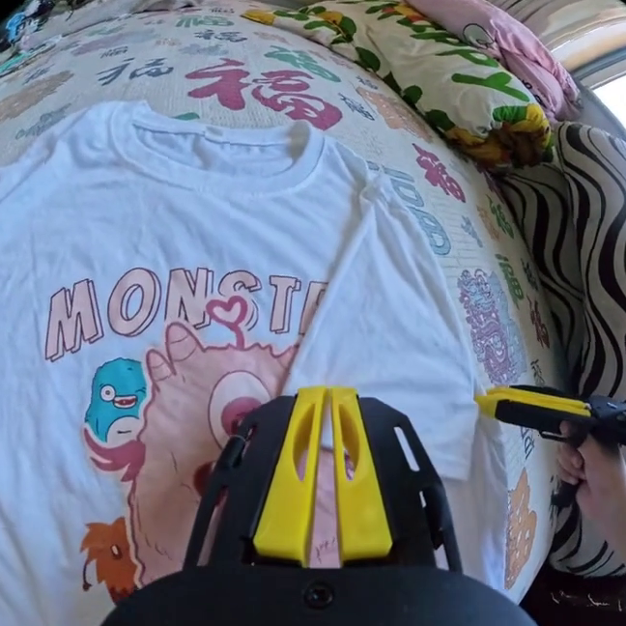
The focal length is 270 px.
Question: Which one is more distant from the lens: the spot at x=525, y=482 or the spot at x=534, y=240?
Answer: The spot at x=534, y=240

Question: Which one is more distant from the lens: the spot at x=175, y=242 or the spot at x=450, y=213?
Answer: The spot at x=450, y=213

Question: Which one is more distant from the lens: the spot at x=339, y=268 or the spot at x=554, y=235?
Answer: The spot at x=554, y=235

